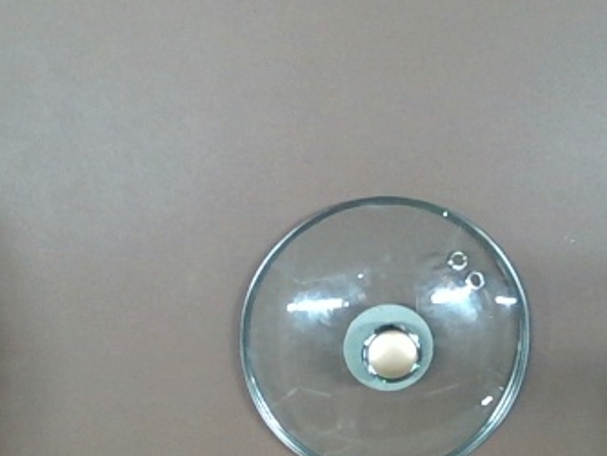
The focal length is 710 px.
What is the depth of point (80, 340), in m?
0.603
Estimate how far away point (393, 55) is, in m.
0.563
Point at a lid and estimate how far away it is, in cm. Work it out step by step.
Pixel: (384, 317)
Edges: (242, 337), (527, 337)
Size in pixels = 527 - 242 = 285 px
Physical size ≈ 23.9 cm
Distance from the camera = focal length × physical size / size in pixels = 710 × 23.9 / 285 = 59.5 cm
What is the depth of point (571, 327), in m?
0.588
